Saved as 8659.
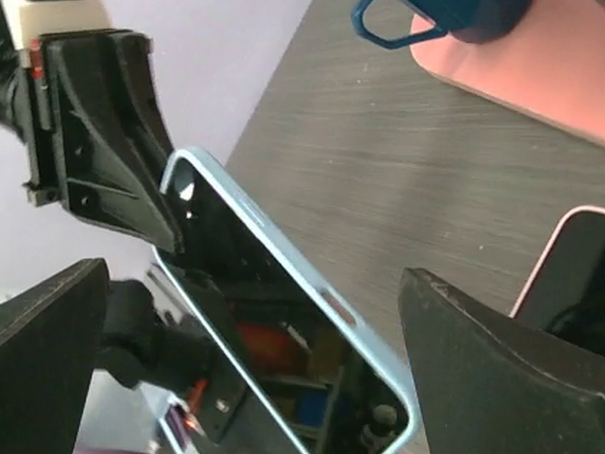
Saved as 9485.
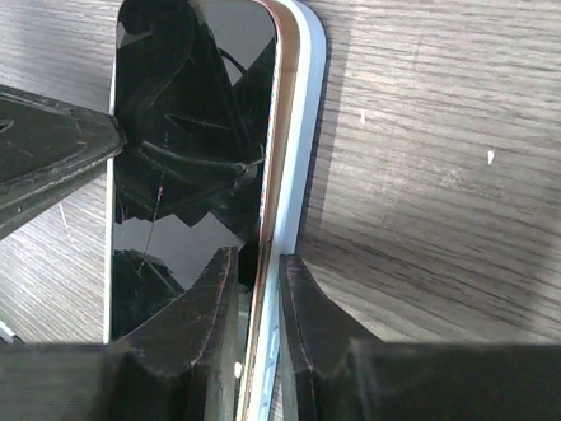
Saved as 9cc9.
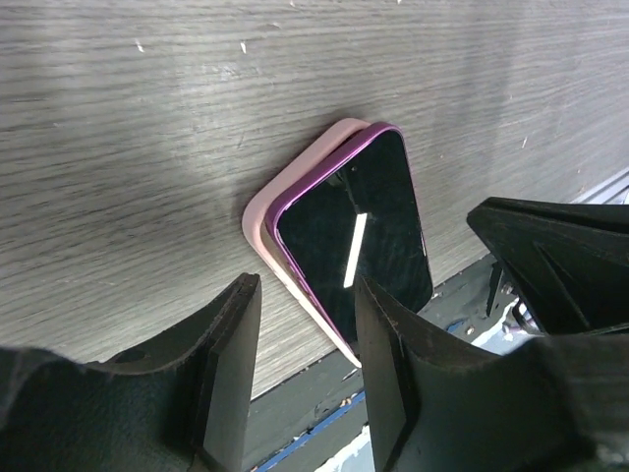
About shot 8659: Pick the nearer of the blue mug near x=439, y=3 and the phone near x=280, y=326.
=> phone
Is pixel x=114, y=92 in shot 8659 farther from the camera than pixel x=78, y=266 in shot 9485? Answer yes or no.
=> Yes.
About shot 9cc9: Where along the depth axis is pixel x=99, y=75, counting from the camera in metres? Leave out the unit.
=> 0.109
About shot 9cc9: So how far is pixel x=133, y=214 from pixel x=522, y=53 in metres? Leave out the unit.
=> 0.252
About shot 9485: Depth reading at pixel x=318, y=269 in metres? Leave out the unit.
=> 0.152
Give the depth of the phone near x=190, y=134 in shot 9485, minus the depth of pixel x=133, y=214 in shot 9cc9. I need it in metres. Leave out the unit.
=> 0.024
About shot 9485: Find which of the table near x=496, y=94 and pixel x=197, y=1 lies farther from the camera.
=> pixel x=197, y=1
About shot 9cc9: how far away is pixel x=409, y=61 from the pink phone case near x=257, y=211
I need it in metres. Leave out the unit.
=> 0.106
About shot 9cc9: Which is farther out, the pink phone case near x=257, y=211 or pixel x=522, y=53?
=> pixel x=522, y=53
